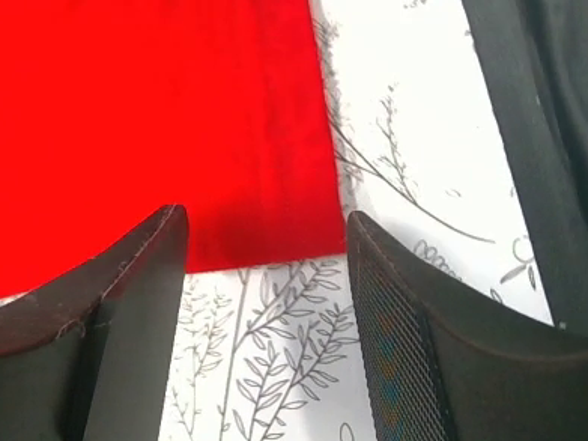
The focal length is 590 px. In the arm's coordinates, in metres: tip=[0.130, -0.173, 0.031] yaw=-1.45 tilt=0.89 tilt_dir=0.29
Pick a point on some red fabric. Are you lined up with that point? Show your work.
Red fabric: at (57, 32)
Going straight down, the gripper lands at: (277, 213)
Error right in the picture ≈ -0.070 m
Error up in the picture ≈ 0.054 m
Picture right, in the arm's axes = (cos(yaw), sin(yaw)) = (cos(-1.45), sin(-1.45)) = (0.121, -0.993)
Picture up, in the arm's axes = (-sin(yaw), cos(yaw)) = (0.993, 0.121)
Move = error right × picture right + error up × picture up = -0.070 × (0.121, -0.993) + 0.054 × (0.993, 0.121) = (0.045, 0.076) m
Goal = tip + move = (0.130, -0.173) + (0.045, 0.076) = (0.175, -0.097) m
Length of the move = √(0.045² + 0.076²) = 0.088 m
Lined up (within 0.02 m)? 0.088 ≥ 0.02, so no
